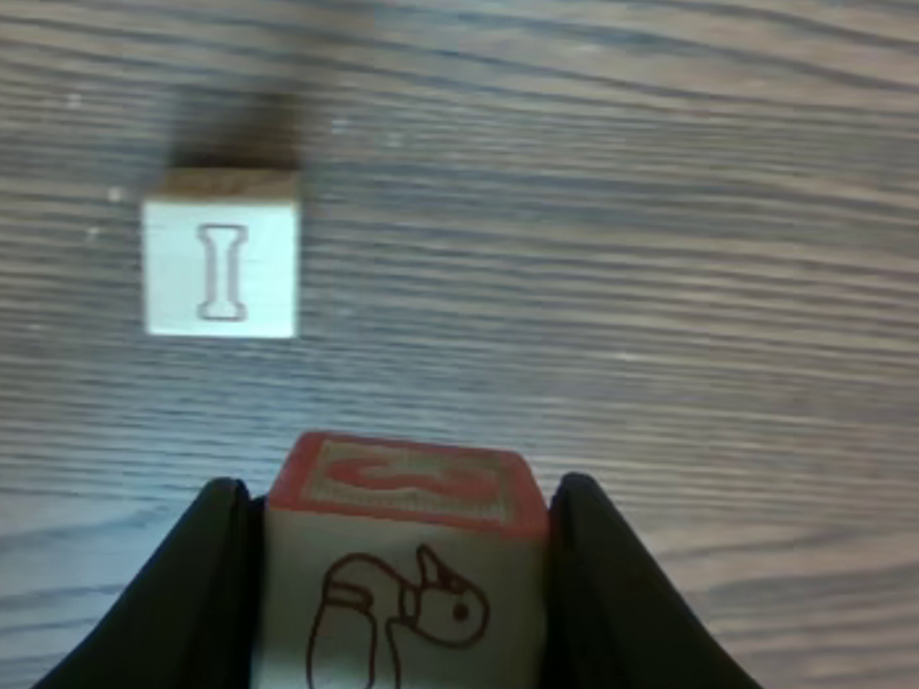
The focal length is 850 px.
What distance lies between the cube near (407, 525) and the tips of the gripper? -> Around 1.5 cm
